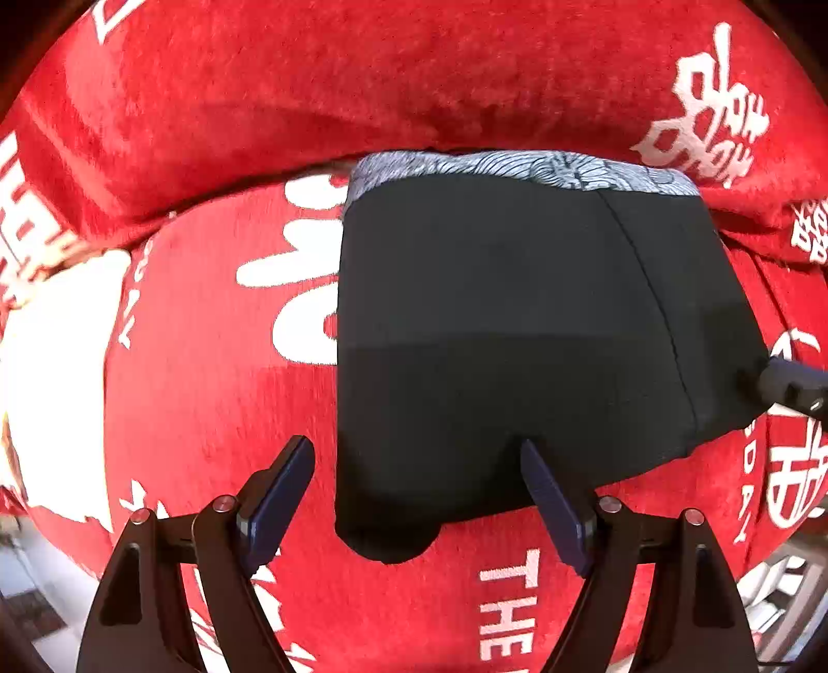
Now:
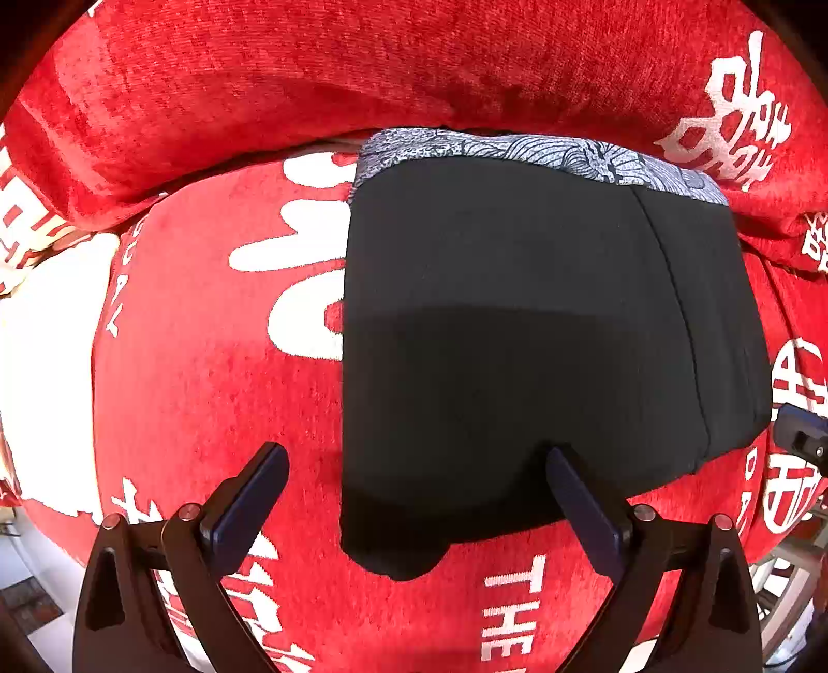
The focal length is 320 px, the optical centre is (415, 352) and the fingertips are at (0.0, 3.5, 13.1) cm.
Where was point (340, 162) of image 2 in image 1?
[336, 183]
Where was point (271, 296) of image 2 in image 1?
[275, 308]
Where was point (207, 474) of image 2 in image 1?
[214, 474]
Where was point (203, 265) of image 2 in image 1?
[211, 281]
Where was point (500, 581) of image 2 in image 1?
[495, 575]
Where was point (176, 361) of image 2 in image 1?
[186, 370]
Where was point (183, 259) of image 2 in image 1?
[192, 276]
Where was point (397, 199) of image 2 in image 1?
[381, 217]
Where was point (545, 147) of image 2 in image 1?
[513, 160]
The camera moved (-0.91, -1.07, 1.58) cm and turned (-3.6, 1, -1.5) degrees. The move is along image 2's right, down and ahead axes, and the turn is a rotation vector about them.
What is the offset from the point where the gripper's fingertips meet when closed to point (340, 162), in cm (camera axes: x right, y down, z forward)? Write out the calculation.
In image 1: (336, 183)
Lens distortion: too large to triangulate
Depth by eye ~ 22.0 cm
Right of the camera ~ -6.1 cm
Down from the camera ~ -15.3 cm
Offset = (right, down, depth) - fingertips = (-6.1, -15.3, 22.0) - (0.0, 3.5, 13.1) = (-6.1, -18.8, 8.9) cm
Between the fingers? no
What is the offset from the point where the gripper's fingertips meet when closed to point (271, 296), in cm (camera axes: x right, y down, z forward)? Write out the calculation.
In image 1: (275, 308)
Lens distortion: too large to triangulate
Depth by eye ~ 20.1 cm
Right of the camera ~ -9.8 cm
Down from the camera ~ -3.8 cm
Offset = (right, down, depth) - fingertips = (-9.8, -3.8, 20.1) - (0.0, 3.5, 13.1) = (-9.8, -7.3, 7.0) cm
Between the fingers? no
